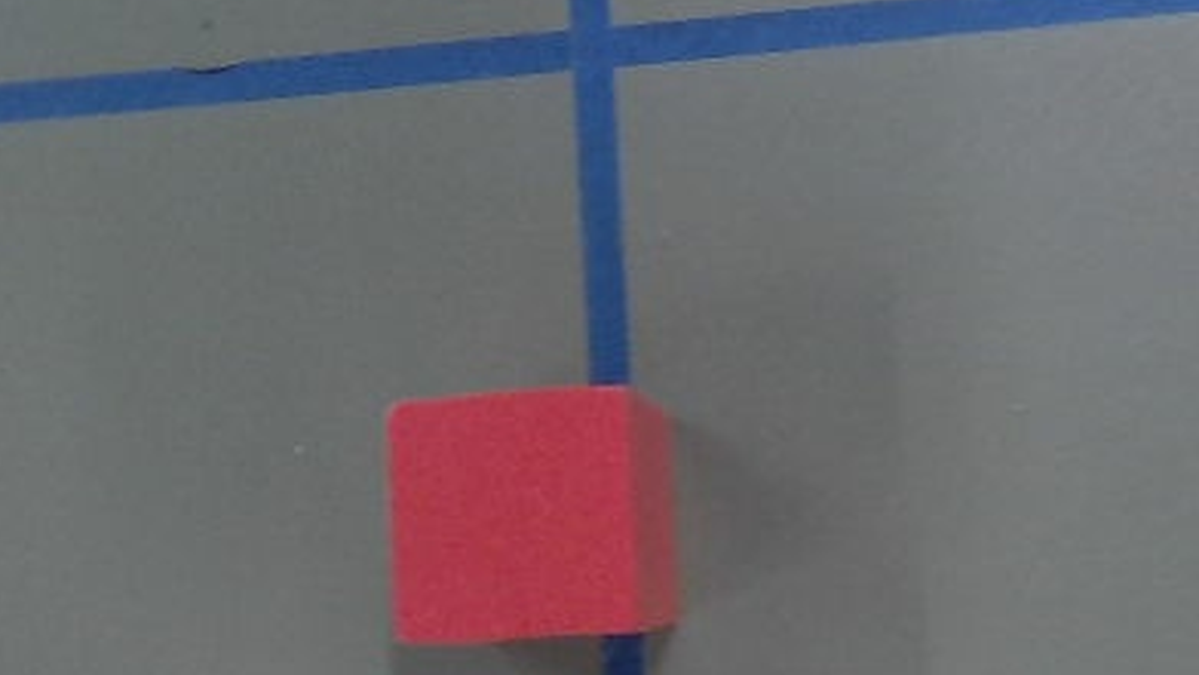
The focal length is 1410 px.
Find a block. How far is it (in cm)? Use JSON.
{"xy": [532, 492], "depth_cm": 28.2}
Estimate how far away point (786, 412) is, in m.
0.328
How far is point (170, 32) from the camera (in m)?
0.350
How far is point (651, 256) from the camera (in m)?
0.334
